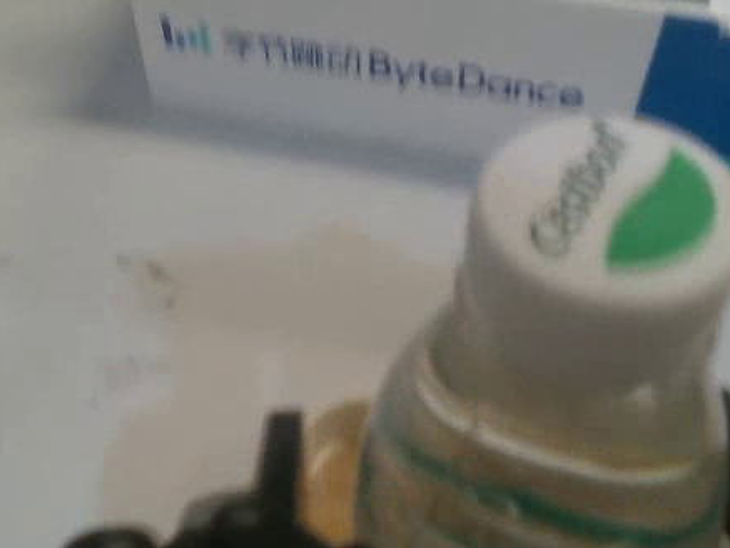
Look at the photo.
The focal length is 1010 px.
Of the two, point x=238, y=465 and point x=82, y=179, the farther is point x=82, y=179.
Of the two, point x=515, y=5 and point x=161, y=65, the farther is point x=161, y=65.
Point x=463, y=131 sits 14.6 in from the camera.
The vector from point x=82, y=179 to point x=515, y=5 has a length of 6.6 in.
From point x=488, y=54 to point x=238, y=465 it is 6.2 in.
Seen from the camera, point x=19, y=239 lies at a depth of 14.0 in.
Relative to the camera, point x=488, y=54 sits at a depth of 13.4 in.
